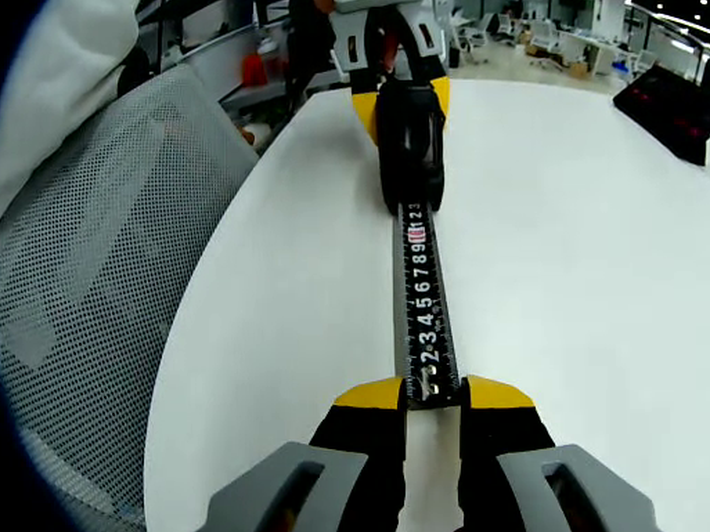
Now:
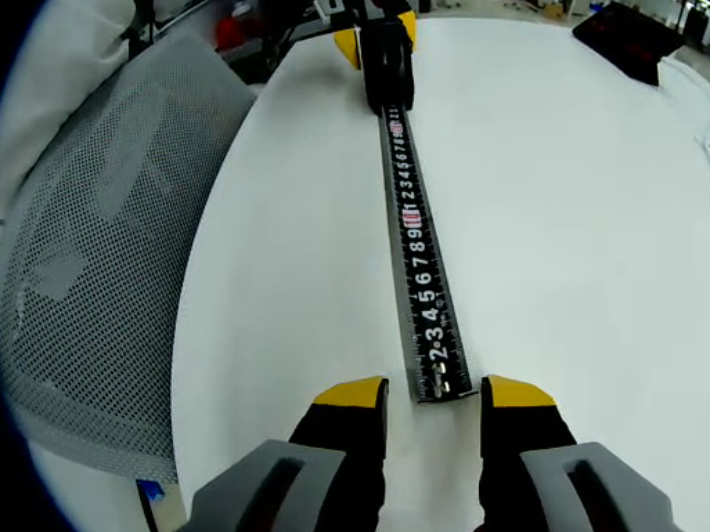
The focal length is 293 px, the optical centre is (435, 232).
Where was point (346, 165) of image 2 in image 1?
[349, 286]
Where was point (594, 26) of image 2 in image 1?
[636, 95]
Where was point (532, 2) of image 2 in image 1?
[557, 60]
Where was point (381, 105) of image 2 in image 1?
[398, 202]
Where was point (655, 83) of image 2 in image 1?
[702, 163]
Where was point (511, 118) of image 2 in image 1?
[559, 225]
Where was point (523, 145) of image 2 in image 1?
[575, 269]
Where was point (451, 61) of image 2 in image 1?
[486, 137]
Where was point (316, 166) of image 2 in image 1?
[311, 280]
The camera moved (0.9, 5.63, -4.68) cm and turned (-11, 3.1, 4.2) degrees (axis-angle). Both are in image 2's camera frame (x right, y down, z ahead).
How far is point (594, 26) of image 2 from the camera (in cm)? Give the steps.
Match in image 1: (636, 95)
Lens distortion: too large to triangulate
Estimated depth ≈ 42.5 cm
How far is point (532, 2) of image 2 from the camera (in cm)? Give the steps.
Match in image 1: (557, 60)
Lens distortion: too large to triangulate
Estimated depth ≈ 314.8 cm
